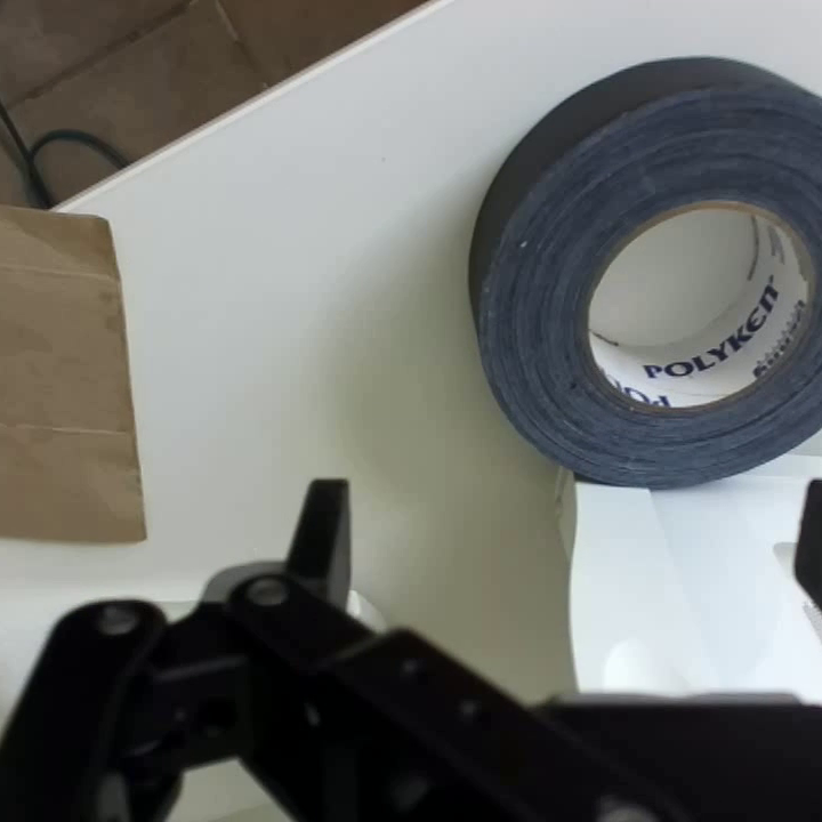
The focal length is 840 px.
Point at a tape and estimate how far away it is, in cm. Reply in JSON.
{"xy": [695, 135], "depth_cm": 26.0}
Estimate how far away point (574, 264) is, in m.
0.283
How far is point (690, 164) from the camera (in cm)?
26.5
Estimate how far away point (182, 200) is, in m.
0.315
